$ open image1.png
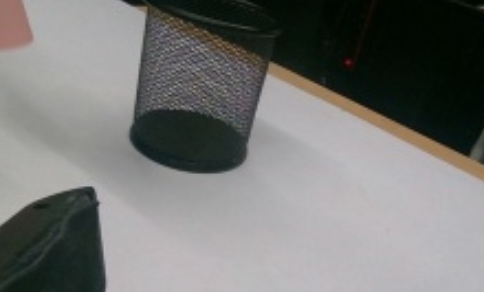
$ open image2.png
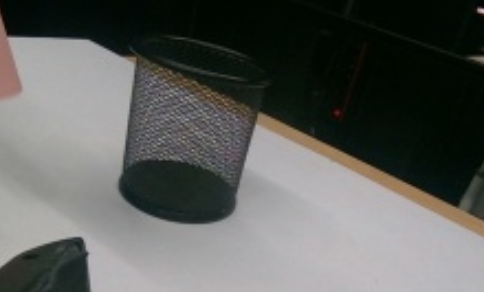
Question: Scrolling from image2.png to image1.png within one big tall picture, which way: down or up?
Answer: down

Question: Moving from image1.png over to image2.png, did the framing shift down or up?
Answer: up

